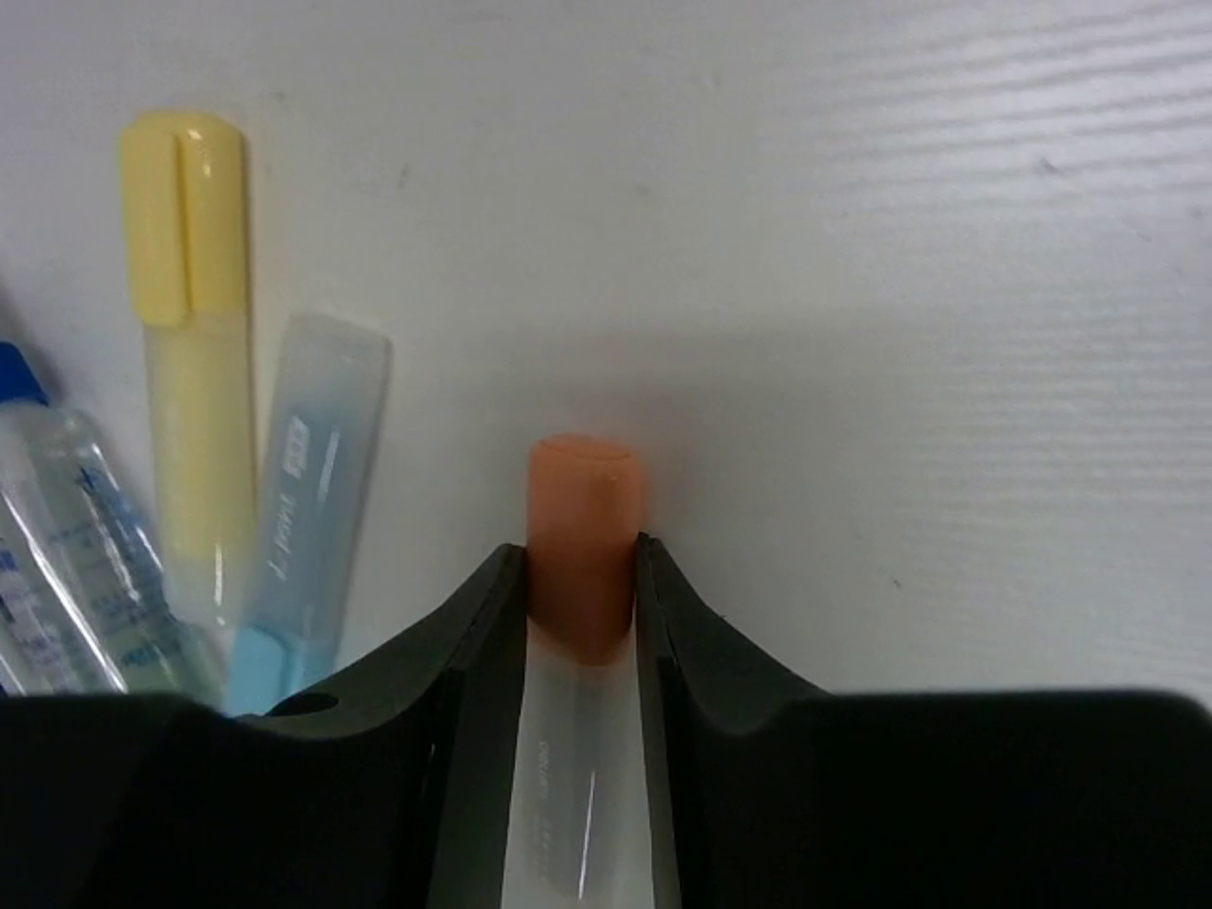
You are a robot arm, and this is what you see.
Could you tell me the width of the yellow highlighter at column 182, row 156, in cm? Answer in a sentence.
The yellow highlighter at column 182, row 156 is roughly 2.1 centimetres across.
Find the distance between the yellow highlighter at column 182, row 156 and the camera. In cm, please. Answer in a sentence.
The yellow highlighter at column 182, row 156 lies at roughly 15.3 centimetres from the camera.
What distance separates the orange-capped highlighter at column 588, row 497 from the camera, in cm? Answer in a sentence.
The distance from the camera to the orange-capped highlighter at column 588, row 497 is 13.7 centimetres.
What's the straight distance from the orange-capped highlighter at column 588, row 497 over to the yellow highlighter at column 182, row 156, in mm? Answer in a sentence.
The yellow highlighter at column 182, row 156 lies at a distance from the orange-capped highlighter at column 588, row 497 of about 110 millimetres.
